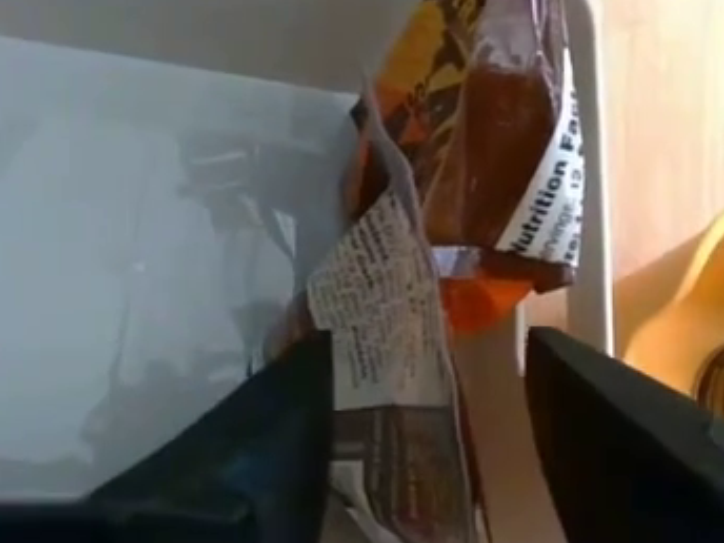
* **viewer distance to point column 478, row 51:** 4 inches.
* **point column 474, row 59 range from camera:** 4 inches.
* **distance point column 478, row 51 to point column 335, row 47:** 3 inches.
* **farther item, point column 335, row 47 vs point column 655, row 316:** Point column 335, row 47.
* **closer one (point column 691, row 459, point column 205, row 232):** Point column 691, row 459.
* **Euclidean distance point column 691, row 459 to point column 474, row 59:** 3 inches.
